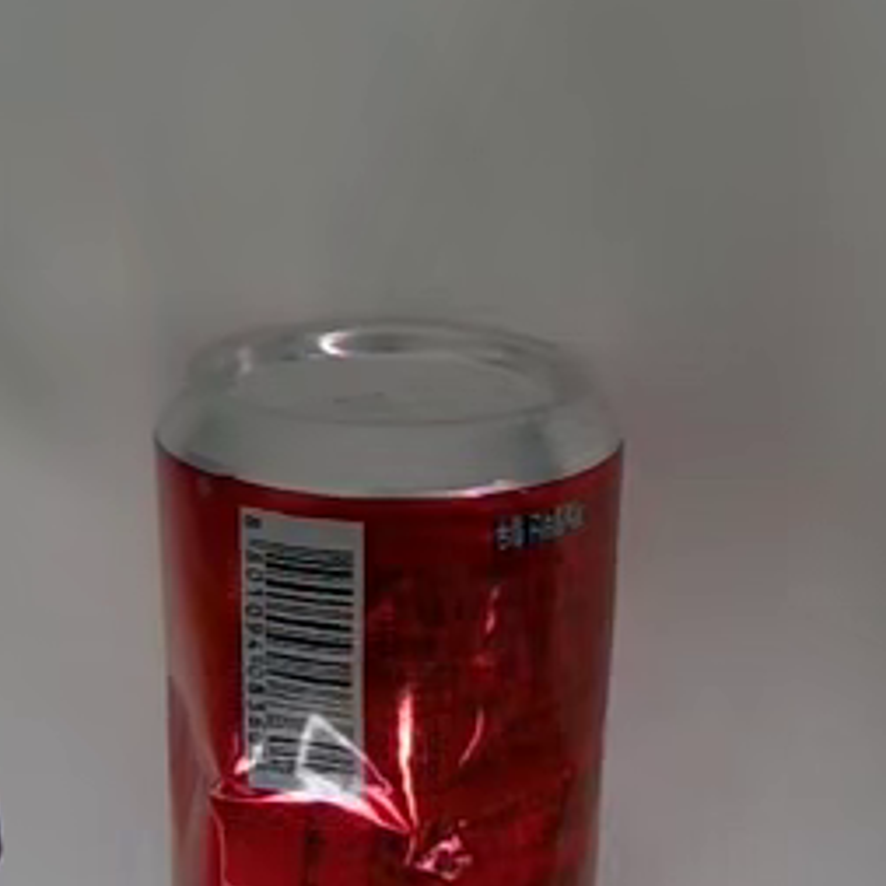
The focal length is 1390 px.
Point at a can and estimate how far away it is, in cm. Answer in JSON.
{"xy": [393, 618], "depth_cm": 13.4}
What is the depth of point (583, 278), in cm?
17.6
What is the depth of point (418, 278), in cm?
17.9
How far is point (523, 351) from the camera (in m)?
0.179
